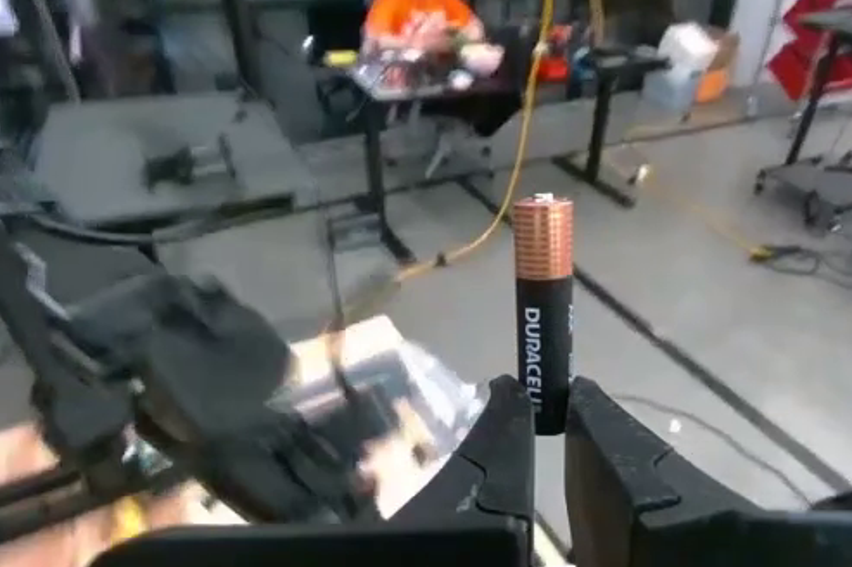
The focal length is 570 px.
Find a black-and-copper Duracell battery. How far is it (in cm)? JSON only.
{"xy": [543, 211], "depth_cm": 9.9}
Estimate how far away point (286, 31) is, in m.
3.408
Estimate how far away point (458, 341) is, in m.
2.311
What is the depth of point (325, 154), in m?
3.731
